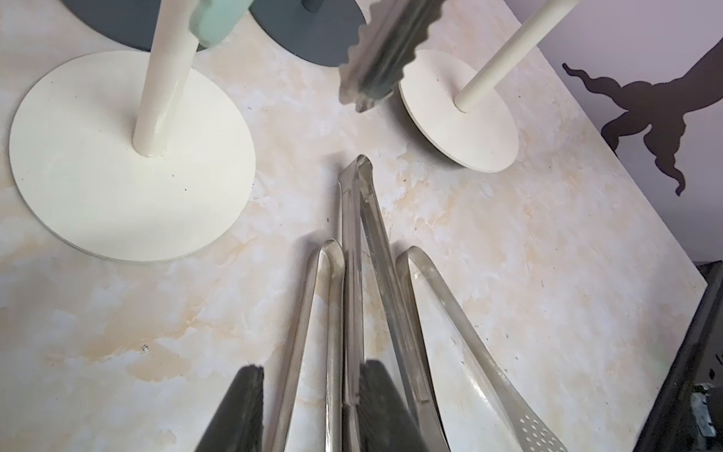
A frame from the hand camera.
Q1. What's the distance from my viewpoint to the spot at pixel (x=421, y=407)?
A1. 0.258 m or so.

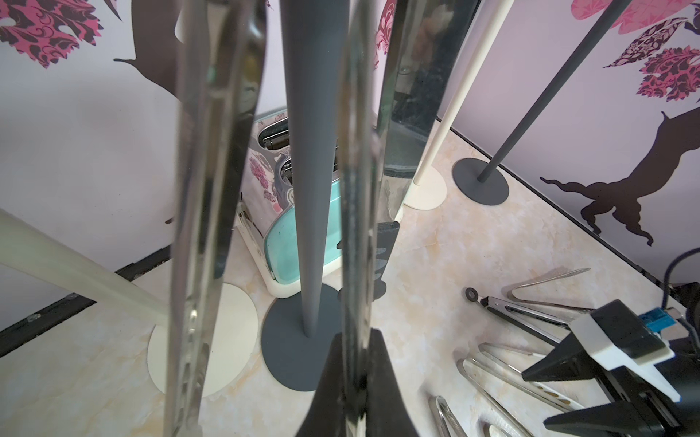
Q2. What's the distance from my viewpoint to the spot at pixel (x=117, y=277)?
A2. 0.179 m or so.

